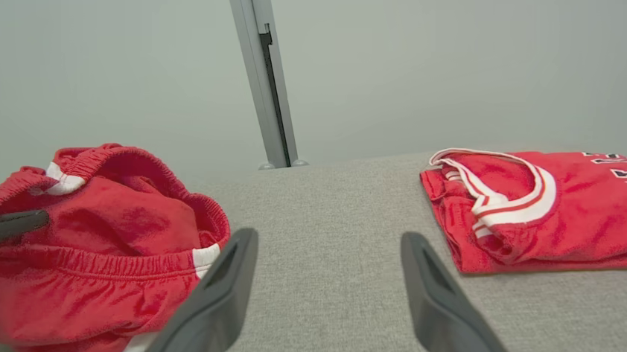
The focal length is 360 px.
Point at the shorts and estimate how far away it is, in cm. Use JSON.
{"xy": [96, 254], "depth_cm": 22.9}
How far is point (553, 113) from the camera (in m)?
0.686
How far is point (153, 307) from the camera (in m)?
0.221
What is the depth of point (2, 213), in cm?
21.0
